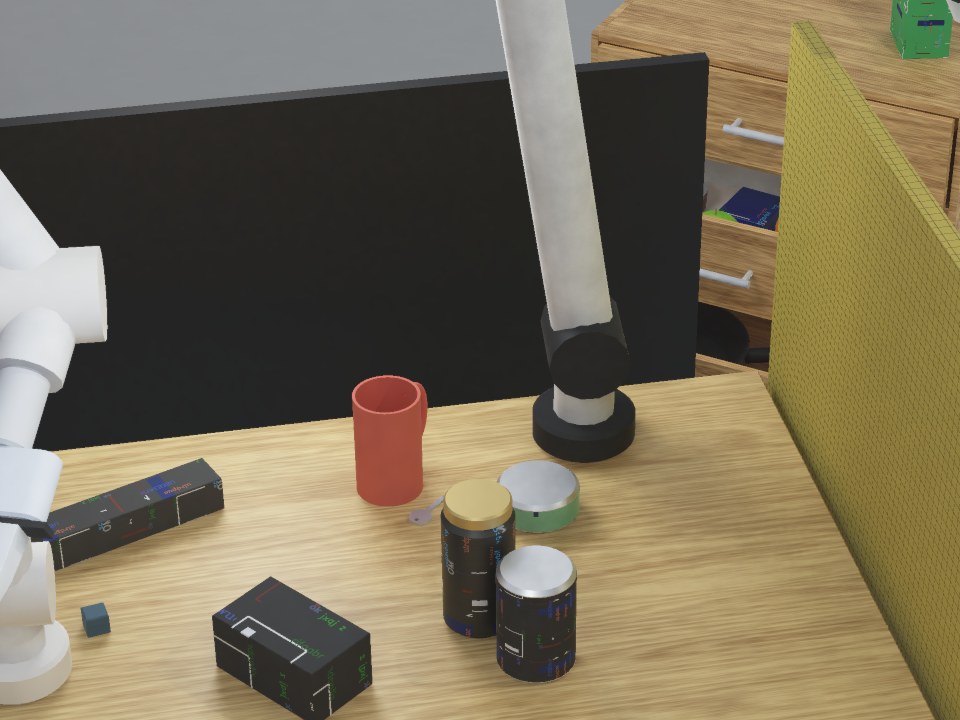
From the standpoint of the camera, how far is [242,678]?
2211 millimetres

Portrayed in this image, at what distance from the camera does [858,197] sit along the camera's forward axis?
2267 mm

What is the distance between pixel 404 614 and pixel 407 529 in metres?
0.133

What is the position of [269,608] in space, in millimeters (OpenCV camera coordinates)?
(-194, 230, 2205)

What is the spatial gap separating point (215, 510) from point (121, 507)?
10.3 centimetres

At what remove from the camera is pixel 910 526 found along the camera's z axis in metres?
2.222

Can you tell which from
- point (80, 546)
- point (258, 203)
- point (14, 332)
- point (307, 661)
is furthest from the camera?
point (258, 203)

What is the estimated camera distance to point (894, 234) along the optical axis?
2175 mm

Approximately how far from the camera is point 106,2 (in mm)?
5169

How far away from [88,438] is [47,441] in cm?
4.9

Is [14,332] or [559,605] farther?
[559,605]

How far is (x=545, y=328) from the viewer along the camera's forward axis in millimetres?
2477

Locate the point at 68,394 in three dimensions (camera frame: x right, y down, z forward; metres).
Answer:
(-0.487, 0.041, 2.825)

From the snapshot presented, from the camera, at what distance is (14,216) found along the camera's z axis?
1.830 m

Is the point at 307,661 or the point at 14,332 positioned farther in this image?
the point at 307,661

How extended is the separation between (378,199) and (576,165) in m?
0.480

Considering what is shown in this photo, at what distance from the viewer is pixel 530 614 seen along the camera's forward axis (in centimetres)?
215.8
